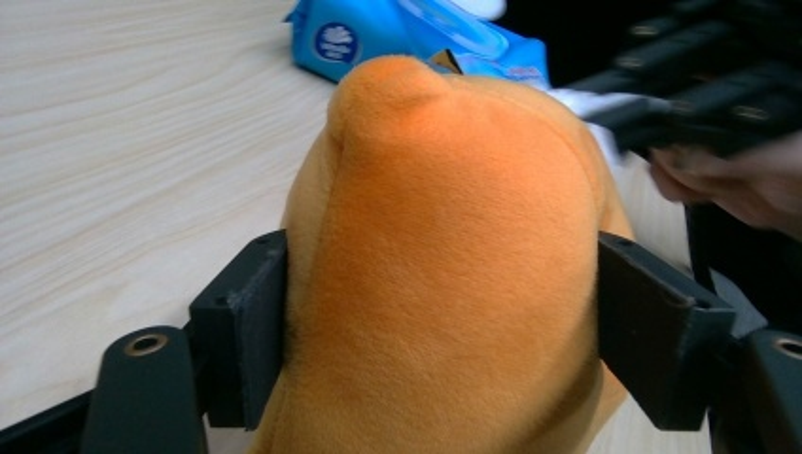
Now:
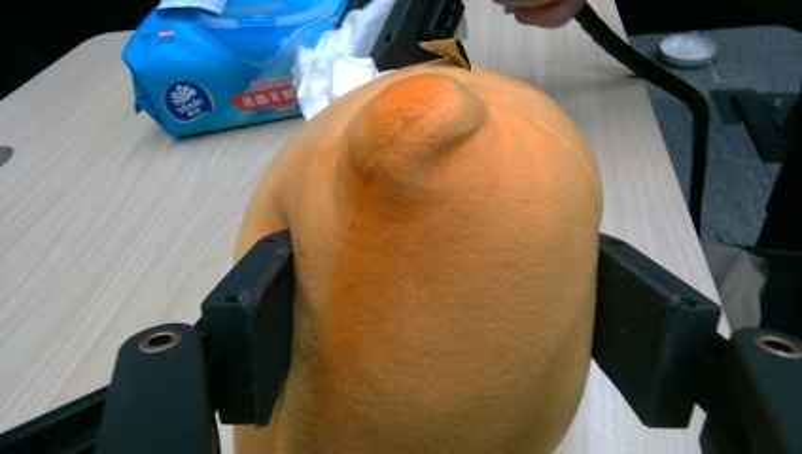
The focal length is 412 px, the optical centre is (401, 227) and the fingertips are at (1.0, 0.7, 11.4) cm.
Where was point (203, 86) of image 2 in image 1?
[361, 41]
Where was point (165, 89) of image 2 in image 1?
[326, 21]
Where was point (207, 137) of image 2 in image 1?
[325, 81]
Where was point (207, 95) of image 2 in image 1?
[357, 50]
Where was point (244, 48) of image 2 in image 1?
[417, 37]
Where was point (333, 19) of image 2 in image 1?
[495, 66]
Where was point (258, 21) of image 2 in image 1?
[437, 25]
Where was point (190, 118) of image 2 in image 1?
[325, 57]
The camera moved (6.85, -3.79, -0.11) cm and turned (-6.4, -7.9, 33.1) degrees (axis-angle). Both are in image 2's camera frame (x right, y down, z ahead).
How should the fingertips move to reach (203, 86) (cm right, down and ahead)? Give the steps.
Match in image 1: (361, 41)
Lens distortion: small
With the camera's turn undone = (361, 41) rotated by (6.4, 7.9, -33.1) degrees = (303, 29)
Disparity in x = 303 − 203 = 100 px
Pixels from centre = 303 − 401 = -98 px
Depth = (focal length × move right − pixels from centre × move ahead) ÷ disparity = (412 × 6.85 − (-98) × (-0.11)) ÷ 100 = (2822.2 − 10.78) ÷ 100 = 2811.42 ÷ 100 = 28.1 cm
Right of the camera = (x − centre x) × depth ÷ focal length = (203 − 401) × 28.1 ÷ 412 = -13.5 cm
Down from the camera = (y − centre y) × depth ÷ focal length = (86 − 227) × 28.1 ÷ 412 = -9.6 cm
Offset = (right, down, depth) − fingertips = (-13.5, -9.6, 28.1) − (1.0, 0.7, 11.4) = (-14.5, -10.3, 16.7) cm
Would closing now pinch that exact spot? no
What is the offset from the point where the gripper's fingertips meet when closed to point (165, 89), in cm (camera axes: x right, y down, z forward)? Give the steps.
Match in image 1: (326, 21)
Lens distortion: small
With the camera's turn undone = (326, 21) rotated by (6.4, 7.9, -33.1) degrees = (263, 33)
Disparity in x = 263 − 165 = 98 px
Pixels from centre = 263 − 401 = -138 px
Depth = (focal length × move right − pixels from centre × move ahead) ÷ disparity = (412 × 6.85 − (-138) × (-0.11)) ÷ 98 = (2822.2 − 15.18) ÷ 98 = 2807.02 ÷ 98 = 28.6 cm
Right of the camera = (x − centre x) × depth ÷ focal length = (165 − 401) × 28.6 ÷ 412 = -16.4 cm
Down from the camera = (y − centre y) × depth ÷ focal length = (89 − 227) × 28.6 ÷ 412 = -9.6 cm
Offset = (right, down, depth) − fingertips = (-16.4, -9.6, 28.6) − (1.0, 0.7, 11.4) = (-17.4, -10.3, 17.2) cm
Would closing now pinch that exact spot? no
